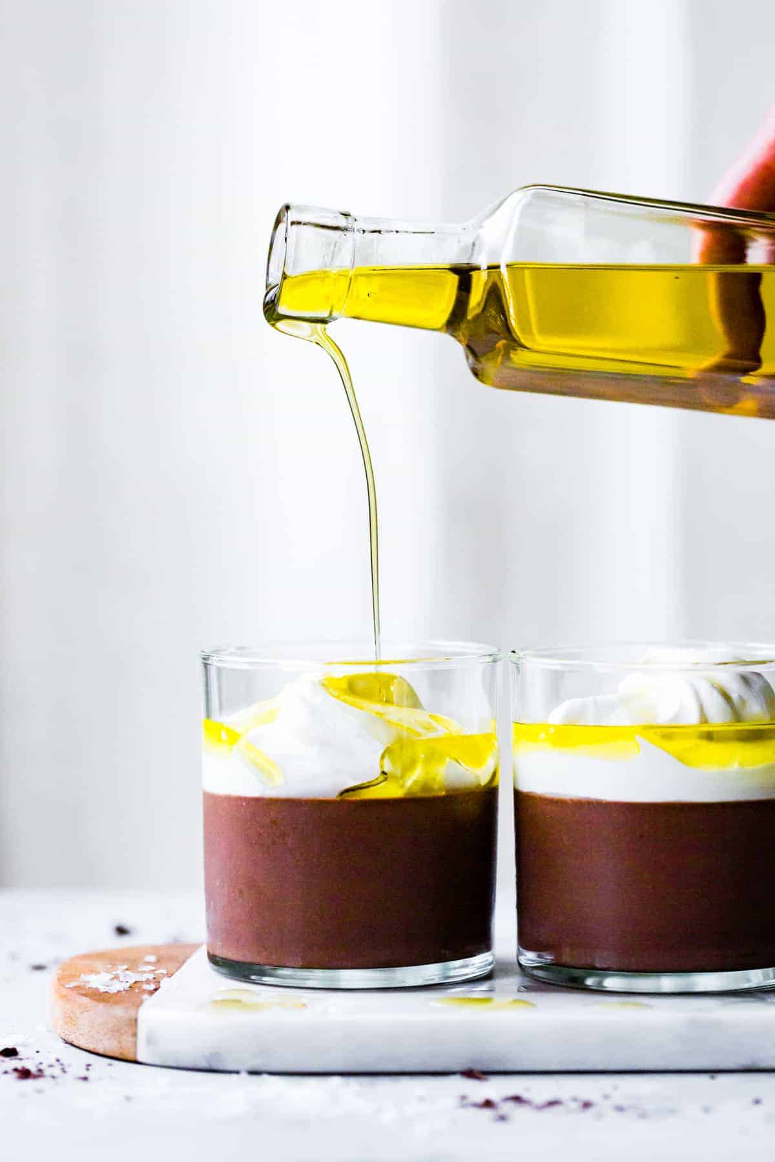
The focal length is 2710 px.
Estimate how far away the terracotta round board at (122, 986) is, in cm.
71.3
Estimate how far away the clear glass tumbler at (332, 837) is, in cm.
71.0
